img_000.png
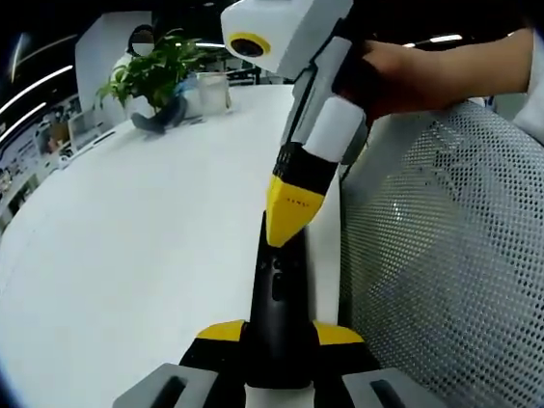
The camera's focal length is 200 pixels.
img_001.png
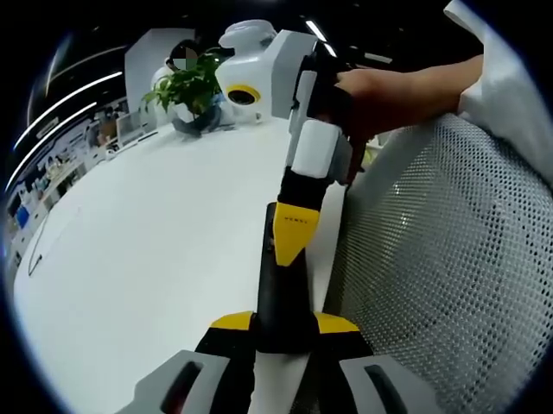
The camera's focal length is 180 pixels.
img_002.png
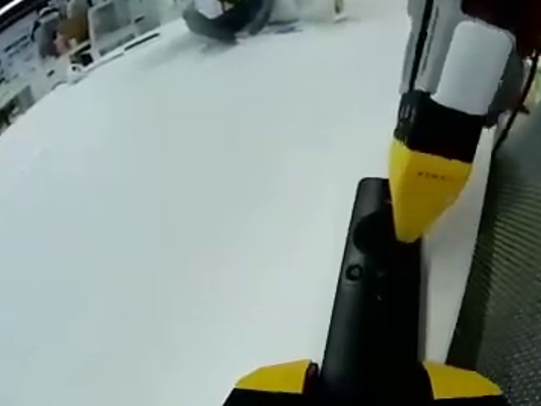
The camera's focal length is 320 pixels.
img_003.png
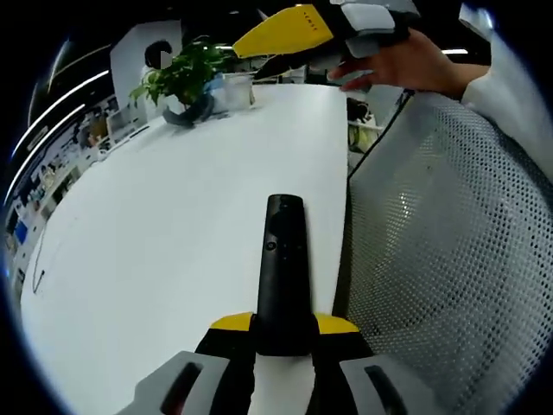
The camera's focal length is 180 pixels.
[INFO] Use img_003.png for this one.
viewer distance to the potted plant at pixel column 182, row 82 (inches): 15.4
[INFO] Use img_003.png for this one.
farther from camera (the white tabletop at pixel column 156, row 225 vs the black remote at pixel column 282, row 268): white tabletop
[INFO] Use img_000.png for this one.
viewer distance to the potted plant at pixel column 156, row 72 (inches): 17.4
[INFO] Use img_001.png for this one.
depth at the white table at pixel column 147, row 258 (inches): 6.3
